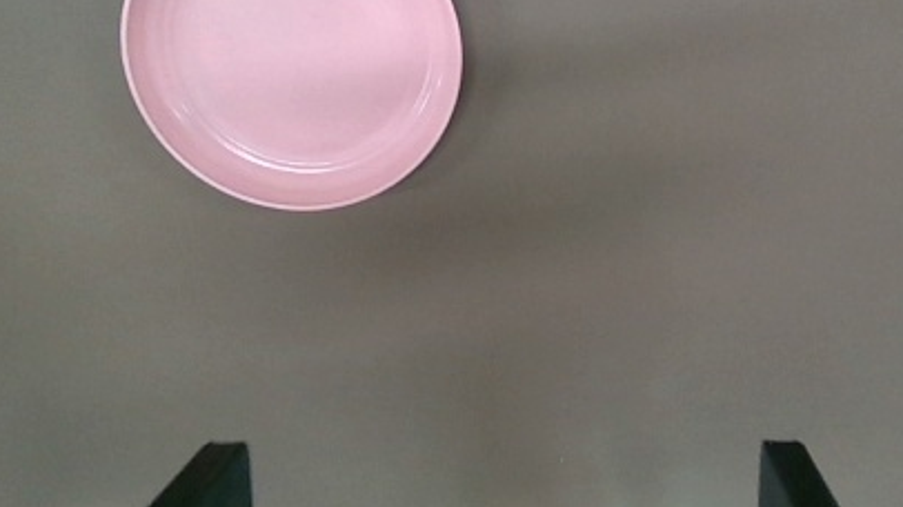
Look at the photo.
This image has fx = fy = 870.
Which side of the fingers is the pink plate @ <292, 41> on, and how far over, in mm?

Looks like 157 millimetres to the left.

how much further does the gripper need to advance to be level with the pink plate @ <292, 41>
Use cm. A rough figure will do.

The pink plate @ <292, 41> is 38 centimetres ahead.

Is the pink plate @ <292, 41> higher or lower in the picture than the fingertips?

In the picture, the pink plate @ <292, 41> appears higher than the fingertips.

